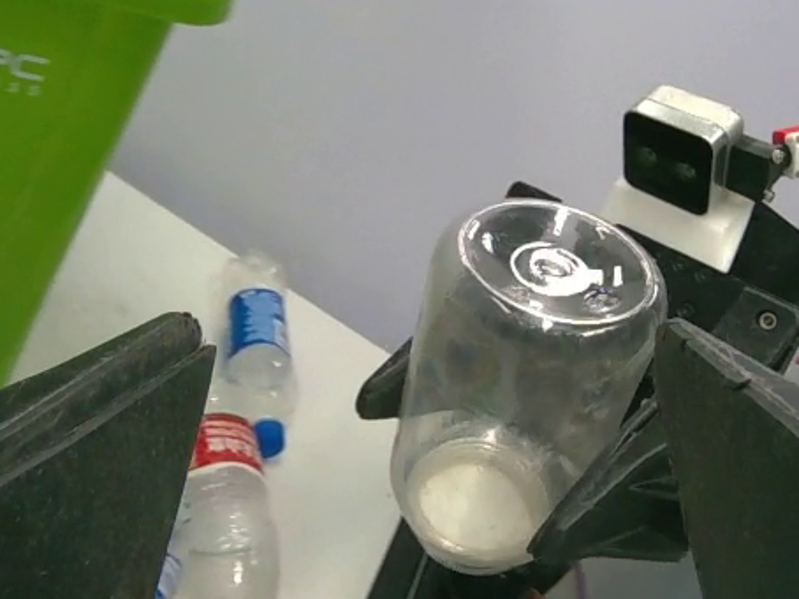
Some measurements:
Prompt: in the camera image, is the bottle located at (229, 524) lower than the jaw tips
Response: yes

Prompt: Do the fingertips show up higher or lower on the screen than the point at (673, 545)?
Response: higher

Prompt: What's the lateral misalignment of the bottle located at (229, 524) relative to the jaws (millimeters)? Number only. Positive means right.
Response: -150

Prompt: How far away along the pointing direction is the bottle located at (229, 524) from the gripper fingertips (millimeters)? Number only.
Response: 100

